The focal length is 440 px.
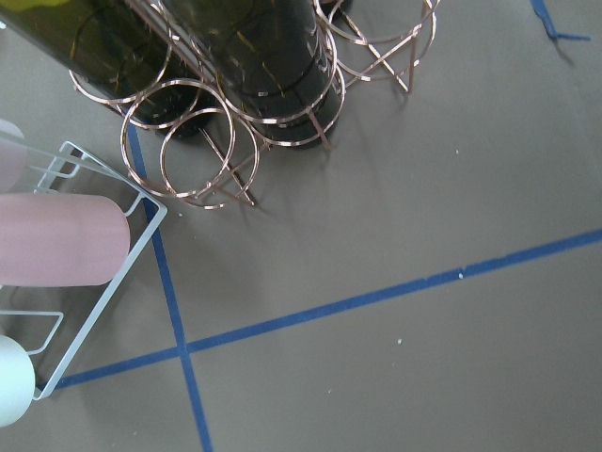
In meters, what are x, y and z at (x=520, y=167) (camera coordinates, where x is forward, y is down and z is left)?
(0.373, -0.052, -0.187)

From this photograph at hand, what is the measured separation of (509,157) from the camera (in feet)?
1.233

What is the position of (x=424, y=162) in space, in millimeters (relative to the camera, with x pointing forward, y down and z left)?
(388, -59, -109)

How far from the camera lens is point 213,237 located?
0.417m

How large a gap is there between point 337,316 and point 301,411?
89mm

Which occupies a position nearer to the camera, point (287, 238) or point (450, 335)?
point (450, 335)

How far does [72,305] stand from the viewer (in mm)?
436

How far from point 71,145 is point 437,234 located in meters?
0.372

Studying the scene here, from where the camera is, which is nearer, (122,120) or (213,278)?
(213,278)

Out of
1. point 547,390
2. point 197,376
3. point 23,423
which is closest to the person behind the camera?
point 547,390

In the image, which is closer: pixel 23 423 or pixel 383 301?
pixel 383 301

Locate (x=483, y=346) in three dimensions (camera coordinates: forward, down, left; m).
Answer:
(0.365, 0.098, -0.152)

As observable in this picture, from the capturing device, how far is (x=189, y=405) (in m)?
0.406

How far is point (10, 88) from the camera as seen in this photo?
476 millimetres

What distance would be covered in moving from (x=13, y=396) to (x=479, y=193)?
0.408 meters

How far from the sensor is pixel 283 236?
0.405 metres

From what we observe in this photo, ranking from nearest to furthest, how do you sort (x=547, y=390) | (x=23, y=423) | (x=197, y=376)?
(x=547, y=390)
(x=197, y=376)
(x=23, y=423)

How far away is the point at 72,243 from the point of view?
0.318m

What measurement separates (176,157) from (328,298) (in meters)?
0.202

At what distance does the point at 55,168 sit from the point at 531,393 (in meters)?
0.493

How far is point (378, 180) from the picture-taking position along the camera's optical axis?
39.4 centimetres

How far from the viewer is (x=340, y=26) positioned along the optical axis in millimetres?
413

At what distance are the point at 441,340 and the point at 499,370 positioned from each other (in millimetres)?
51
